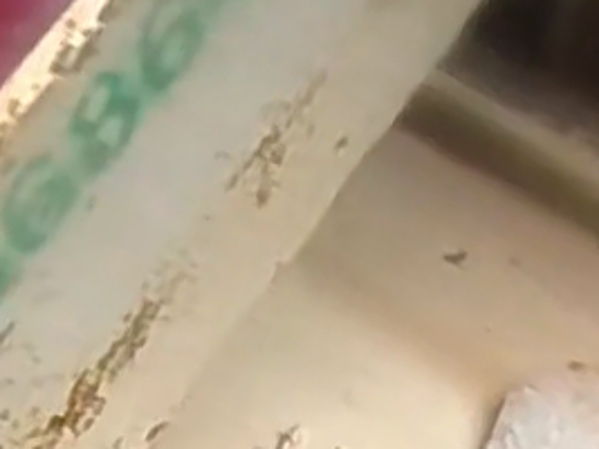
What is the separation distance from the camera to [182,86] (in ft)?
0.93

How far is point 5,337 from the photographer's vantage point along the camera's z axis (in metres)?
0.27

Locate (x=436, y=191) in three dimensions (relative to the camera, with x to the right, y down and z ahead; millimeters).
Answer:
(61, -15, 563)

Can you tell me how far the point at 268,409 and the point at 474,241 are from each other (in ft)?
0.39

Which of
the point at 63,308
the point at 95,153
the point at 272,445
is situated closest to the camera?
the point at 95,153

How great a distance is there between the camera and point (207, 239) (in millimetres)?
351

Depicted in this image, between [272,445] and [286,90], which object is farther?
[272,445]

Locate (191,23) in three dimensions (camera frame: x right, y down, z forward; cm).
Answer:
(-2.2, -4.2, 26.8)

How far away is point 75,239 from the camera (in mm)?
275

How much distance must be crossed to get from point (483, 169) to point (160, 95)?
312mm

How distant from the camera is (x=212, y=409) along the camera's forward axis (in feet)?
1.73

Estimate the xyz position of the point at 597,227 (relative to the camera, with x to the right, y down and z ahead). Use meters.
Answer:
(0.132, 0.001, 0.554)

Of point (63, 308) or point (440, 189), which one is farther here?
point (440, 189)

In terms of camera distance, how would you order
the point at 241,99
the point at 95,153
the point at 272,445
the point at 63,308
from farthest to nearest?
the point at 272,445 > the point at 241,99 > the point at 63,308 > the point at 95,153

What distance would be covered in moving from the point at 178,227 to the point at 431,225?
0.25m

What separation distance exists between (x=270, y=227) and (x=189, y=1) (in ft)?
0.47

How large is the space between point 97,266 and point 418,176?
289 mm

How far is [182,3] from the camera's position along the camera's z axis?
26.0 cm

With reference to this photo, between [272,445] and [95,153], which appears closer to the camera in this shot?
[95,153]

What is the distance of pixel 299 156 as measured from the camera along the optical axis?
38.2 centimetres

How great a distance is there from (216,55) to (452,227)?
28.8 cm

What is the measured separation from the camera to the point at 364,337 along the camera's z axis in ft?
1.78

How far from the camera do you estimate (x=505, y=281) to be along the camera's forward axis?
0.55 m
